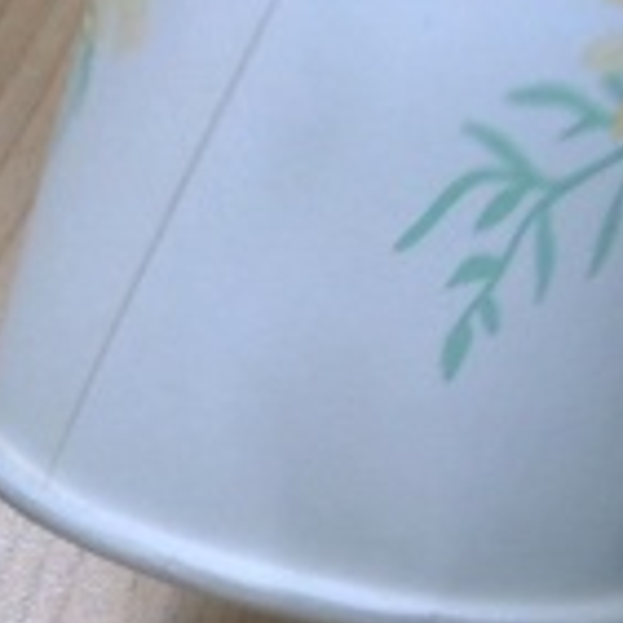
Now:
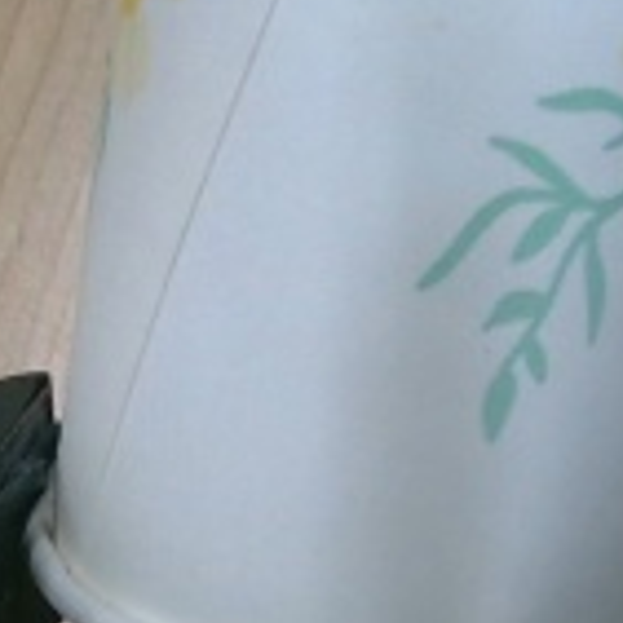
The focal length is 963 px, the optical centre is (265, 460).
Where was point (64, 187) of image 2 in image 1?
hidden
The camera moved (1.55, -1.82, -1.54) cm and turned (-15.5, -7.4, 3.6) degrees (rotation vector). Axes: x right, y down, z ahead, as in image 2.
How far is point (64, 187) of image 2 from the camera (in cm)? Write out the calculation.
In image 1: hidden, so can't triangulate
Depth by eye ≈ 18.3 cm
